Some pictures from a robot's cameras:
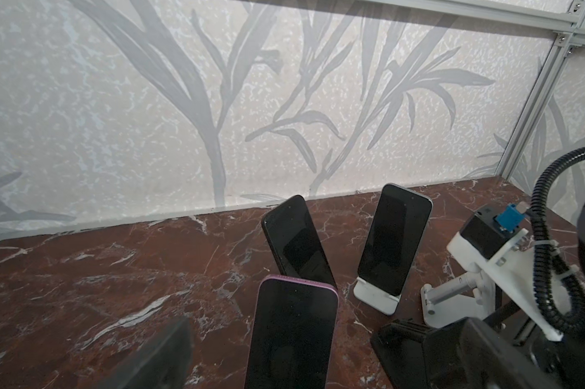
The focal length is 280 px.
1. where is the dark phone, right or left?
right
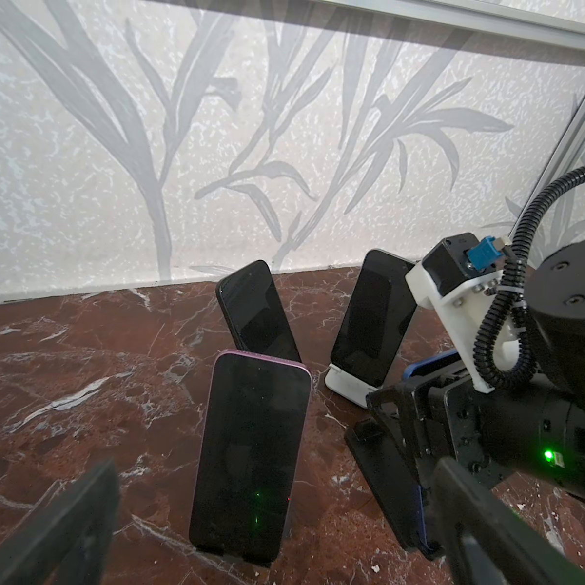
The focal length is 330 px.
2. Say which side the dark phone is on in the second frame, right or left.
right
